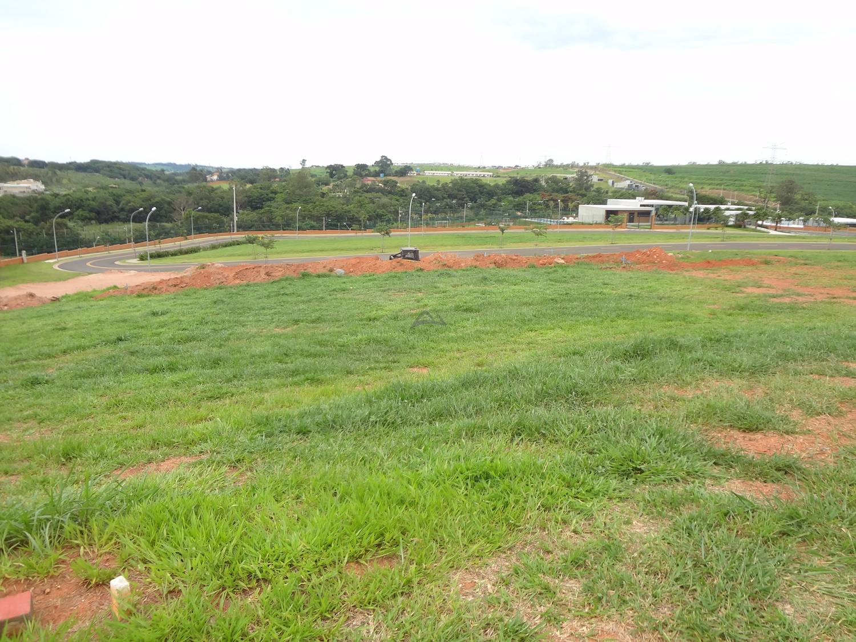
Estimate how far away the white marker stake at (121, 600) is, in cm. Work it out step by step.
Edge pixels: (119, 575), (122, 618)
Actual size ≈ 17.8 cm
Apparent size = √((122 - 119)² + (618 - 575)²) = 43 px
Focal length ≈ 510 px
Distance from the camera = focal length · actual size / apparent size = 510 · 17.8 / 43 = 211.1 cm
